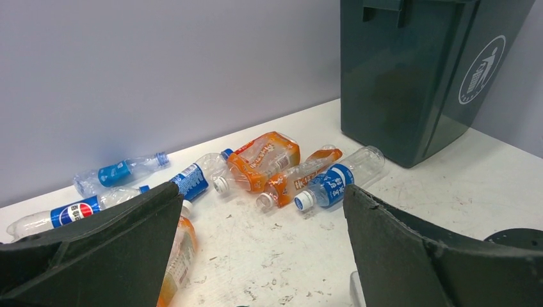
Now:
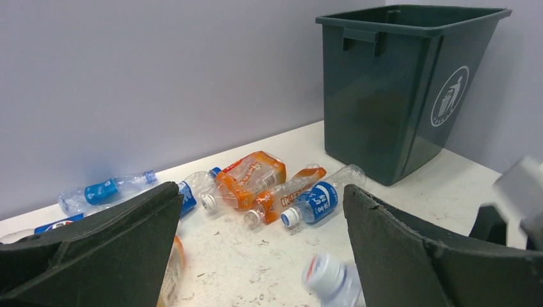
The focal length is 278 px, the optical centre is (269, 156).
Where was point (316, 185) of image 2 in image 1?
[331, 168]
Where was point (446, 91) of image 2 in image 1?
[478, 65]
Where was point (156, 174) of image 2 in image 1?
[168, 156]
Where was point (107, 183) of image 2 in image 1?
[120, 165]
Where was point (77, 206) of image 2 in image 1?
[92, 188]
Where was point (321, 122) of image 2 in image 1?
[337, 100]
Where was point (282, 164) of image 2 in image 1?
[296, 145]
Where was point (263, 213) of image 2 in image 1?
[276, 196]
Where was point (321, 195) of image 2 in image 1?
[337, 178]
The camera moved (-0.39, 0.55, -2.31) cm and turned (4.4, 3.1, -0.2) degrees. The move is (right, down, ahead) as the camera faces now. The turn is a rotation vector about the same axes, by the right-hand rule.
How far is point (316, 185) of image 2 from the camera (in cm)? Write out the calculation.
Match in image 1: (331, 168)
Lens distortion: small
Corrected for the turn = (331, 168) rotated by (-4.4, -3.1, 0.2) degrees = (316, 189)
Disparity in y = 189 - 185 = 4 px, too small to triangulate
Estimated depth ≈ 56.0 cm
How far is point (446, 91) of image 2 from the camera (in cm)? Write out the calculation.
Match in image 1: (478, 65)
Lens distortion: small
Corrected for the turn = (478, 65) rotated by (-4.4, -3.1, 0.2) degrees = (452, 92)
Disparity in x = 452 - 446 = 6 px, too small to triangulate
Estimated depth ≈ 54.9 cm
